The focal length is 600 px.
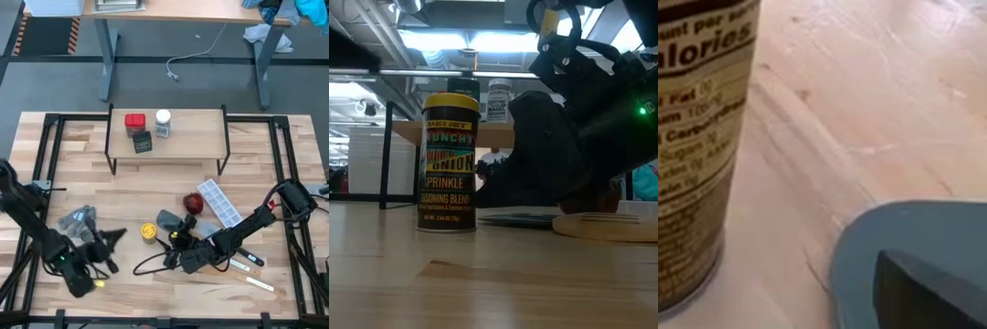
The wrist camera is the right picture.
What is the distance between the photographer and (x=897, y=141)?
0.180m

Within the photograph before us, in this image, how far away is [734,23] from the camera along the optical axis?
0.281 ft

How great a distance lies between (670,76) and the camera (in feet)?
0.270

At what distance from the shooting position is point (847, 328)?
127 mm

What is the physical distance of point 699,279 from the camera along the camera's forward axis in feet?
0.422

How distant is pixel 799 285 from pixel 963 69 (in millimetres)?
106

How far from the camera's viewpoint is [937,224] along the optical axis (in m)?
0.153

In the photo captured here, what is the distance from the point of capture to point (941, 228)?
15.2cm

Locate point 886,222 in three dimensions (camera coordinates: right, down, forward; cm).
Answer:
(1.4, 1.4, 15.0)

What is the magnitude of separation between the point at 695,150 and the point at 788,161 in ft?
0.228

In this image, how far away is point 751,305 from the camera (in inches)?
5.19

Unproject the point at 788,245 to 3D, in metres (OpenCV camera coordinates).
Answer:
(-0.009, 0.019, 0.146)

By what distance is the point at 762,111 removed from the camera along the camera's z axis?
0.584ft

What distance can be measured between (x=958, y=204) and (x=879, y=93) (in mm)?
50

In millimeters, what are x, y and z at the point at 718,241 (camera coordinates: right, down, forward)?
(-23, 16, 128)
